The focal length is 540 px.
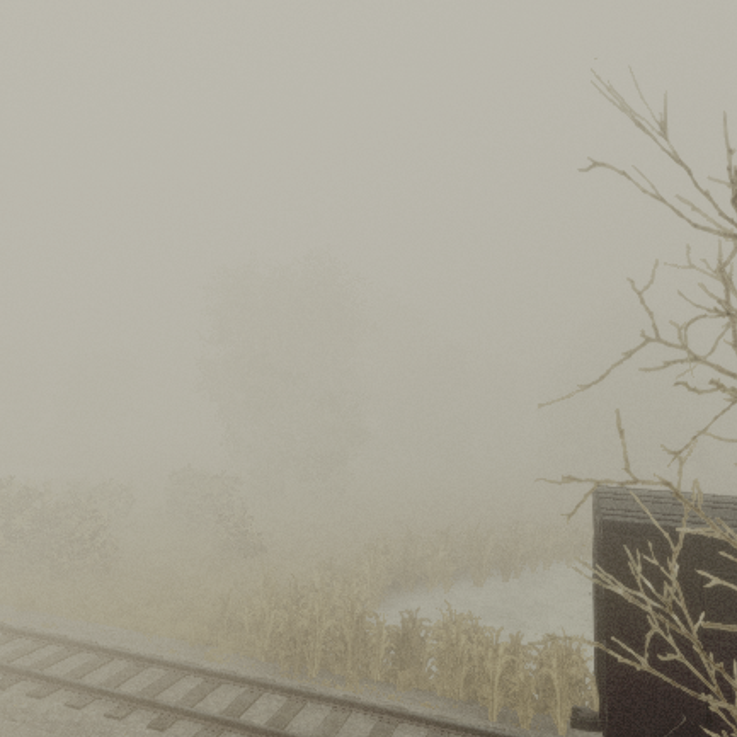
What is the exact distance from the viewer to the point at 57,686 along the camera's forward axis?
511 inches

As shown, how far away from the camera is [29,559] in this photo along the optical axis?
2314 cm

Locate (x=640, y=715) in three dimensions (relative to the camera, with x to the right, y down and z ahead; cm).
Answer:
(394, 495, 826)

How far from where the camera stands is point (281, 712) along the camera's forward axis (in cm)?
1221

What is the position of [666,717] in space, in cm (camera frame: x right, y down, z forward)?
(426, 491, 815)

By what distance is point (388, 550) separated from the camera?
74.0 feet

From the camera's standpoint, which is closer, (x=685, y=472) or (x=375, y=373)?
(x=375, y=373)

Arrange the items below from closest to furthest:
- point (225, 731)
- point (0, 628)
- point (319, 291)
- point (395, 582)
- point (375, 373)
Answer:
point (225, 731), point (0, 628), point (395, 582), point (319, 291), point (375, 373)

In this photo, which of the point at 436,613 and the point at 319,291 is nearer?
the point at 436,613

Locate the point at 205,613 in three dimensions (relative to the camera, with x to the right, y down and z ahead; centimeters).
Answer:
(-492, 739, 1780)

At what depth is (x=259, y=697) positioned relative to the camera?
42.2ft

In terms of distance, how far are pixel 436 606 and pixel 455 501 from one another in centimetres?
1975

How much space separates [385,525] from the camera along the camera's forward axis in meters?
32.1

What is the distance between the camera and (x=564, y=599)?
22.3 m

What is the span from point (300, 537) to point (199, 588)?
8.86 meters

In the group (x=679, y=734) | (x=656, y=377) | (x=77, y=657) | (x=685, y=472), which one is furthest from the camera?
(x=685, y=472)

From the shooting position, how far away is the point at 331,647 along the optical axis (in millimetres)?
14546
